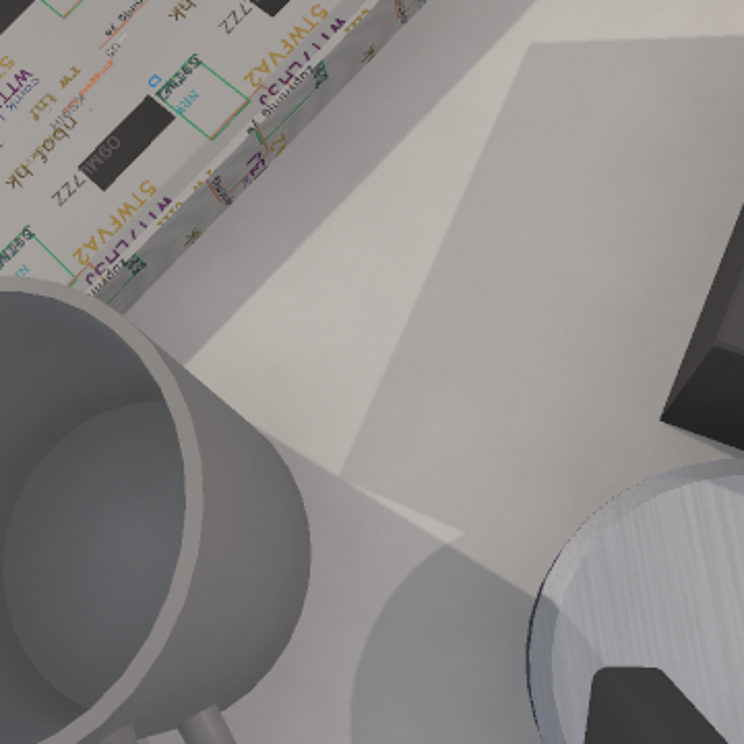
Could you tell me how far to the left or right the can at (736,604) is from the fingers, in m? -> right: 0.091 m
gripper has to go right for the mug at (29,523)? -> no
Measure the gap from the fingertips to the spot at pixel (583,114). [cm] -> approx. 19.9 cm
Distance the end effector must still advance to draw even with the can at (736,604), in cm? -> approx. 6.8 cm
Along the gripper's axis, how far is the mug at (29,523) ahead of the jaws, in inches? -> approx. 5.6 in
